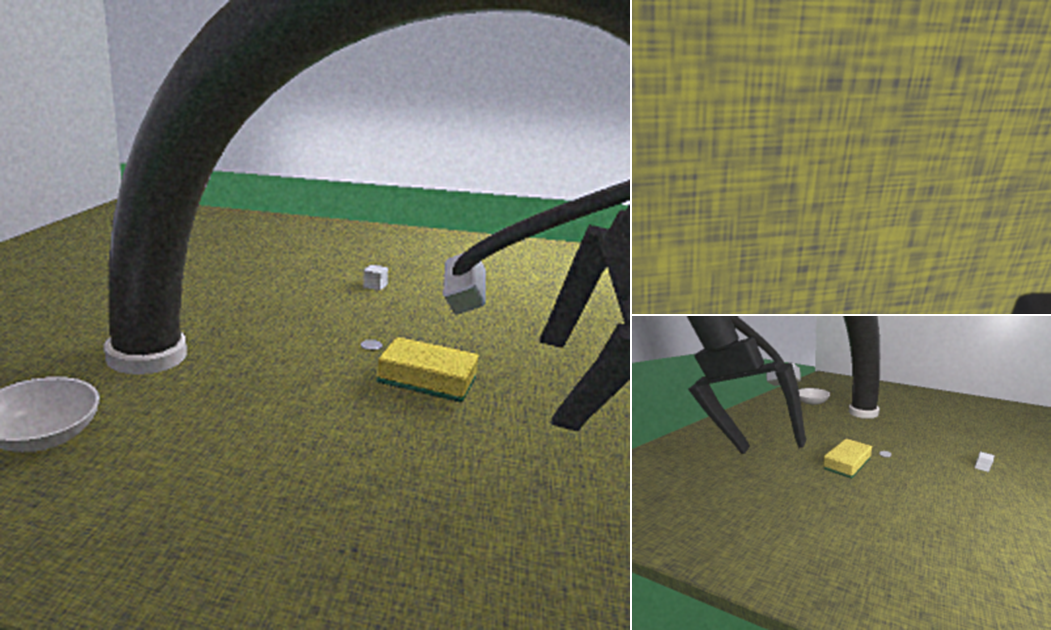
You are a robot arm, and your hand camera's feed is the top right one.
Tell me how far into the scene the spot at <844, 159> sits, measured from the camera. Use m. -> 0.185 m
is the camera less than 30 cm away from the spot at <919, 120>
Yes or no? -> Yes
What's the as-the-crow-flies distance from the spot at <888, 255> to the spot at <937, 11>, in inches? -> 3.3 in
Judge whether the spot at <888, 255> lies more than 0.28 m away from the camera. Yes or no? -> No
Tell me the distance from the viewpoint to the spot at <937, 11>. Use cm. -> 17.2 cm
